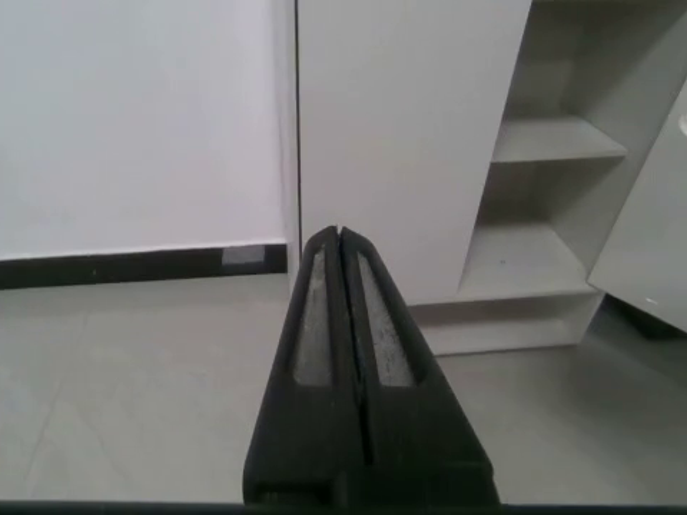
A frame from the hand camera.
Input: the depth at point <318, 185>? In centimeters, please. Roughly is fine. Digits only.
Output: 52
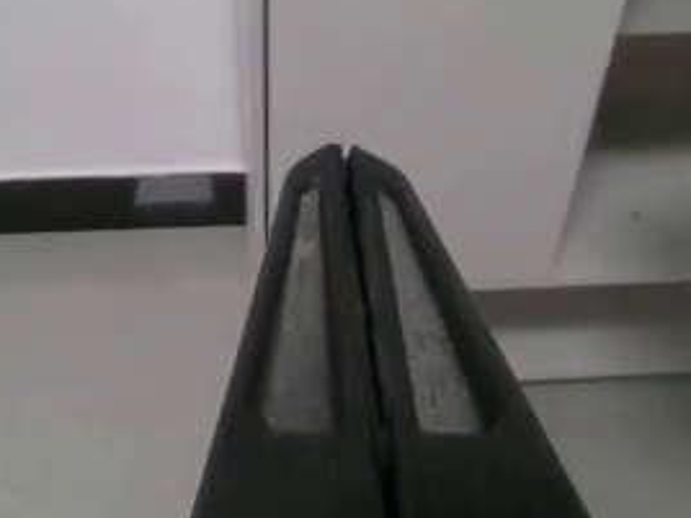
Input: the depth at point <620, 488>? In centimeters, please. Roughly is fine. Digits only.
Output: 70
